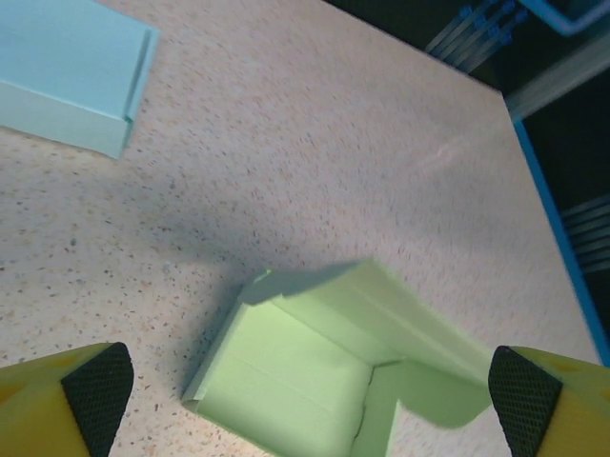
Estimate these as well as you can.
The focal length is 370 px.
How far forward must the end effector still travel before its fingertips draw even with the green paper box near x=316, y=357?
1: 321 millimeters 2: 164 millimeters

2: 164 millimeters

